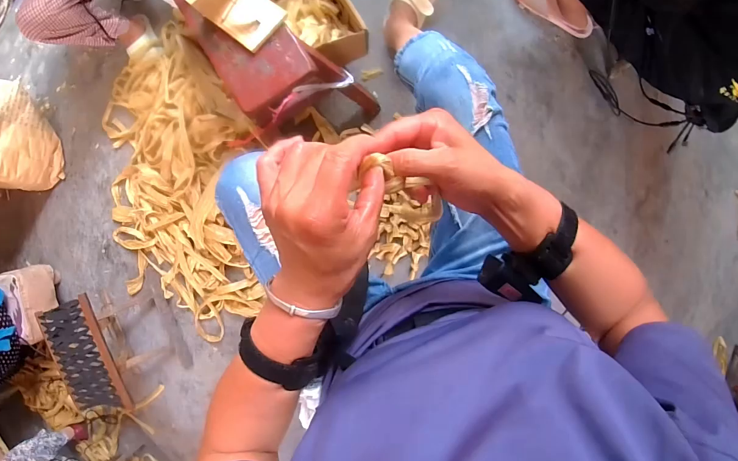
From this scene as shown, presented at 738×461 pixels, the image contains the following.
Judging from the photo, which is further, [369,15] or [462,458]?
[369,15]

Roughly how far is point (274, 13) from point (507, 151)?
365 millimetres

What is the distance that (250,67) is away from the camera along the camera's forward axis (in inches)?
18.14

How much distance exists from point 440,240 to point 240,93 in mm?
346

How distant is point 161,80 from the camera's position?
0.815 m

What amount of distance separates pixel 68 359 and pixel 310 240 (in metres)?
0.946

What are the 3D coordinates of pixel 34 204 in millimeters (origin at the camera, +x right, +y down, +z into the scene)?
(-1287, -114, 1026)

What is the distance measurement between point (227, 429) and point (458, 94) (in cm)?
45.2

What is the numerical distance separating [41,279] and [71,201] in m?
0.307

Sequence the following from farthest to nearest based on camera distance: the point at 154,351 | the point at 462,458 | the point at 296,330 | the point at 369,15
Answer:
the point at 154,351, the point at 369,15, the point at 296,330, the point at 462,458

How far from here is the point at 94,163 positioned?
98.2cm

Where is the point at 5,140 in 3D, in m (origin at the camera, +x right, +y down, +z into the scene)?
(-1.150, -0.313, 0.755)

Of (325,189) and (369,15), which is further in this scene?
(369,15)

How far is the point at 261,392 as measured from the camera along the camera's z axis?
279mm

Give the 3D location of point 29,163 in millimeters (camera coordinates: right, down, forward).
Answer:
(-1123, -244, 857)

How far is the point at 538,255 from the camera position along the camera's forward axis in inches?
11.99

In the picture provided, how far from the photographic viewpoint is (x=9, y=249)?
3.579 ft

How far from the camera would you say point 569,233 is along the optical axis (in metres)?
0.297

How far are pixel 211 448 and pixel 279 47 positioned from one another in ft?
1.613

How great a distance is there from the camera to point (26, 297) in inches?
31.42

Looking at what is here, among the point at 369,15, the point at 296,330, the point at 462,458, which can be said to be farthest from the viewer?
the point at 369,15

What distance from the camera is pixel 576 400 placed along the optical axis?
0.634 feet

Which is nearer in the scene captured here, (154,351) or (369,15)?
(369,15)
